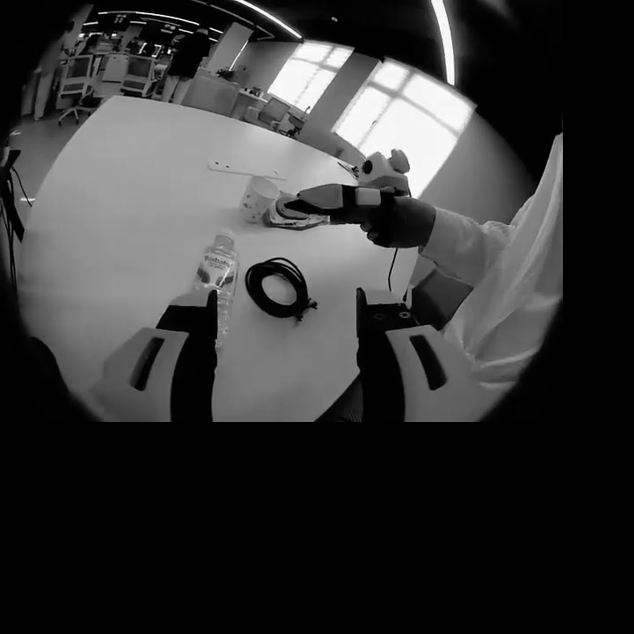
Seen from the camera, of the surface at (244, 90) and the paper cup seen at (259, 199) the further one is the surface at (244, 90).
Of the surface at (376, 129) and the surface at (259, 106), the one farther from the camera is the surface at (259, 106).
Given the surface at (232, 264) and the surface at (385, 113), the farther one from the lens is the surface at (385, 113).
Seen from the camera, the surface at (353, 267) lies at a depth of 0.46 metres.
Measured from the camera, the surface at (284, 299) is 0.28 metres away.
